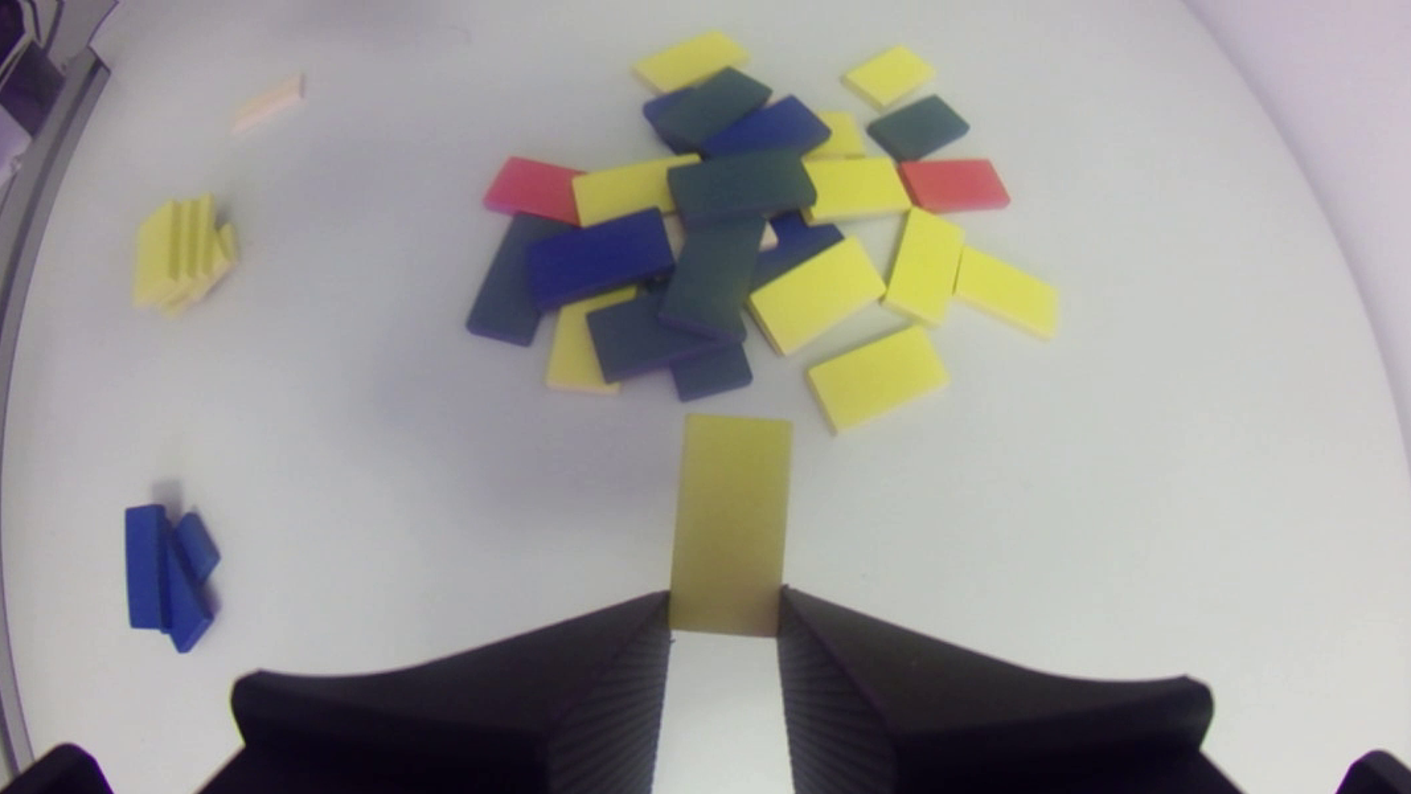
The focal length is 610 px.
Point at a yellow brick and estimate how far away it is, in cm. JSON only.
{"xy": [733, 487], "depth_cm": 13.4}
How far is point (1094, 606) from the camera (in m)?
0.17
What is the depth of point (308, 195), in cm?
17.7
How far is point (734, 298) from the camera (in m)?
0.17
